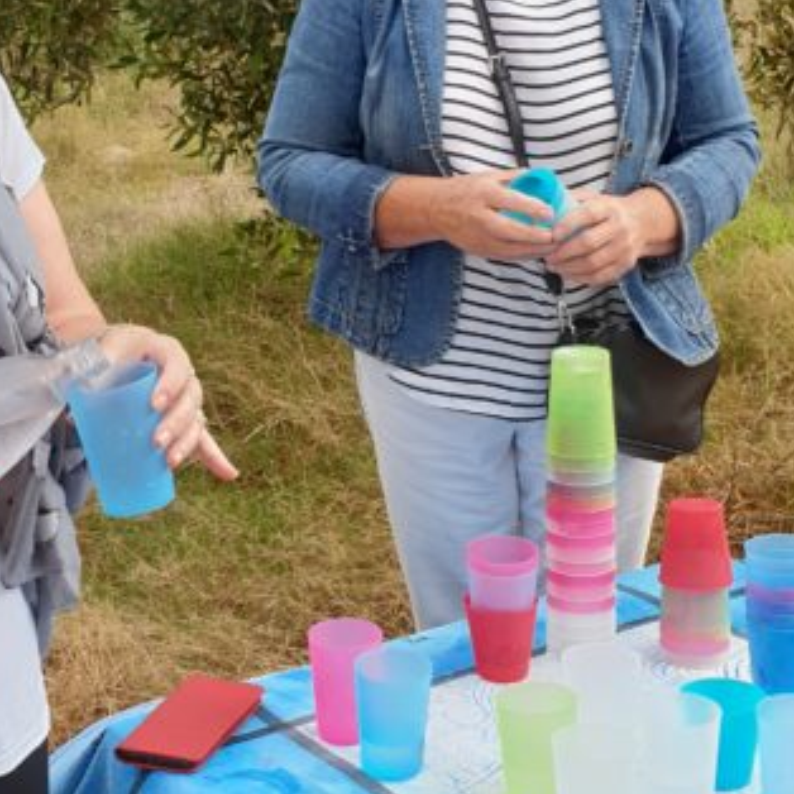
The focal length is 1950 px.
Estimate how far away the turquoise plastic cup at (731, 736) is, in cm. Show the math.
Edge pixels: (705, 677), (741, 791)
True size: about 13.3 cm
Size in the image = sqrt((741 - 705)^2 + (791 - 677)^2) = 120 px
Distance = focal length * true size / size in the image = 1950 * 13.3 / 120 = 216.1 cm
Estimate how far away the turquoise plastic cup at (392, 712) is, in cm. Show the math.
Edge pixels: (393, 641), (393, 784)
True size: about 15.9 cm
Size in the image = 784 - 641 = 143 px
Distance = focal length * true size / size in the image = 1950 * 15.9 / 143 = 216.8 cm
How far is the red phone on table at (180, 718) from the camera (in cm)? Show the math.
Edge pixels: (118, 758), (258, 686)
True size: about 18.9 cm
Size in the image = sqrt((258 - 118)^2 + (758 - 686)^2) = 157 px
Distance = focal length * true size / size in the image = 1950 * 18.9 / 157 = 234.7 cm
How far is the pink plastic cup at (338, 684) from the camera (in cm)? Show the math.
Edge pixels: (353, 617), (322, 743)
True size: about 15.0 cm
Size in the image = sqrt((353 - 322)^2 + (743 - 617)^2) = 130 px
Distance = focal length * true size / size in the image = 1950 * 15.0 / 130 = 225.0 cm
